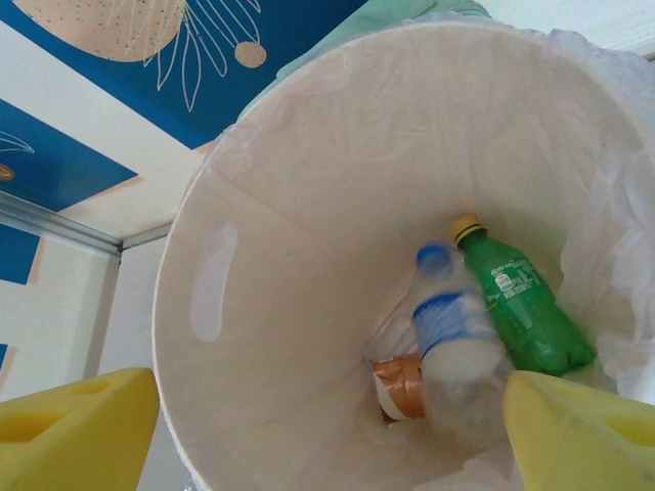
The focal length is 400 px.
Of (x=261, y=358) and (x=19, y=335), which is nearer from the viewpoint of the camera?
(x=261, y=358)

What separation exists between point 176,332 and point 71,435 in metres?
0.197

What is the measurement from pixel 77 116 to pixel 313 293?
41.7cm

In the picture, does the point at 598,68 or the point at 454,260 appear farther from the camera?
the point at 454,260

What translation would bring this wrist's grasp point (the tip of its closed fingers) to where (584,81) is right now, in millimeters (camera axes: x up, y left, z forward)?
(100, -103, 66)

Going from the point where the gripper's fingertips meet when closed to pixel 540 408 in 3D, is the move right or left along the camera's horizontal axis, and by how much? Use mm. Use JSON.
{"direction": "right", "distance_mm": 41}

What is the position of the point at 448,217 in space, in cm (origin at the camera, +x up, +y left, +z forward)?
(2.8, -12.3, 40.2)

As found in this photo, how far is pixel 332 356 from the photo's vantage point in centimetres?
37.8

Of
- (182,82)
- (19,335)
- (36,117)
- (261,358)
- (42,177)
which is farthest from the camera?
(19,335)

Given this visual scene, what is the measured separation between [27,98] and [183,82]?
0.679 feet

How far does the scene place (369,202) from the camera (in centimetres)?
37.2

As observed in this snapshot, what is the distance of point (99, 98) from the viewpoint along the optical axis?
50.4 cm

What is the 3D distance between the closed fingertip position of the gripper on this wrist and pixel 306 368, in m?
0.257

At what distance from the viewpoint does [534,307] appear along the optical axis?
32.0cm

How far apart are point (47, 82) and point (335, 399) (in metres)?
0.492

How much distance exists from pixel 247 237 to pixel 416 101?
0.158 meters

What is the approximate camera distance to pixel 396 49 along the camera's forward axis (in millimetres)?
234

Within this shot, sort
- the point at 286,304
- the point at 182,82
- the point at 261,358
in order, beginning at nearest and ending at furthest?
the point at 261,358
the point at 286,304
the point at 182,82

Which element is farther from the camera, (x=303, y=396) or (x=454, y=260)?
(x=454, y=260)

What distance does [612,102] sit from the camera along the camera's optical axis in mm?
149

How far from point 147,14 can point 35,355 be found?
0.646 meters

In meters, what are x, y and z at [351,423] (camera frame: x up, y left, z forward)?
(-0.142, -0.021, 0.319)

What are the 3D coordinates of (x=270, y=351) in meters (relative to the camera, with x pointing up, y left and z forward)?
(-0.082, 0.043, 0.313)

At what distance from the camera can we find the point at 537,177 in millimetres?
270

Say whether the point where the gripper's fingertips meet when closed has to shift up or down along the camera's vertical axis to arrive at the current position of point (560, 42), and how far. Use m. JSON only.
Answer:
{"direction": "up", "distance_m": 0.120}

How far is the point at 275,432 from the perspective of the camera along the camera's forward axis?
0.848ft

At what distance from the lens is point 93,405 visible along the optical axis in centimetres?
7.2
